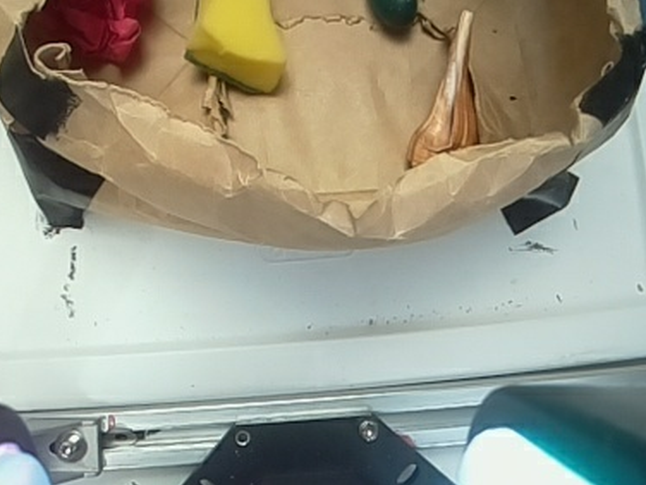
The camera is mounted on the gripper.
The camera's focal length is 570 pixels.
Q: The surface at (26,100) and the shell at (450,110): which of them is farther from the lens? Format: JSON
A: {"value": "shell at (450,110)"}
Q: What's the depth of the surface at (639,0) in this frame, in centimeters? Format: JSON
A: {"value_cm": 18.9}
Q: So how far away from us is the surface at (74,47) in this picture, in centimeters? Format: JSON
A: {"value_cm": 27.0}
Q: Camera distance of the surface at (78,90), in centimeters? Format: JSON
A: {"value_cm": 15.7}
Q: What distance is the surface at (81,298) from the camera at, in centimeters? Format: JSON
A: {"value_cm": 27.6}
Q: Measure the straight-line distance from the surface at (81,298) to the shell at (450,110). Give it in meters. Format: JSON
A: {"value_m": 0.203}
